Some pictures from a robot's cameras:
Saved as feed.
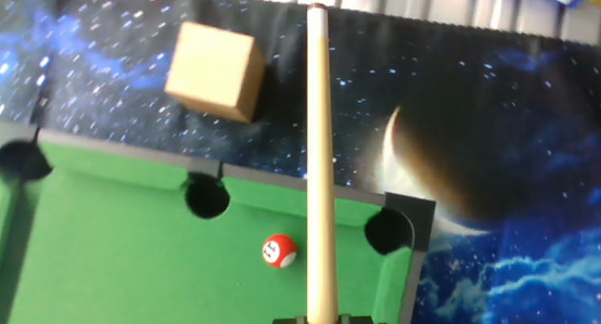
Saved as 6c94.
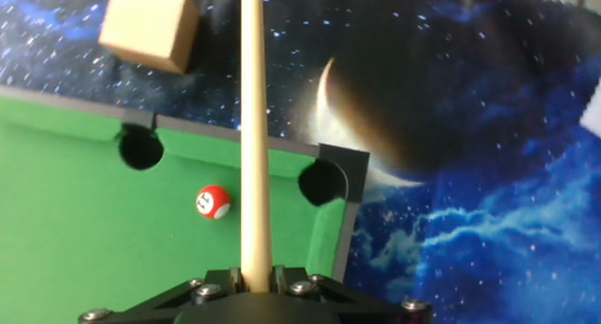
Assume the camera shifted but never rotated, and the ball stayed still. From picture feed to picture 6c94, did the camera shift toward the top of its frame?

no

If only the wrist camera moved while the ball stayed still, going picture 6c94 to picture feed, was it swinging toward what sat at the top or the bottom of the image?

the top

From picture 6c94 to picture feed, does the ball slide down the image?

yes

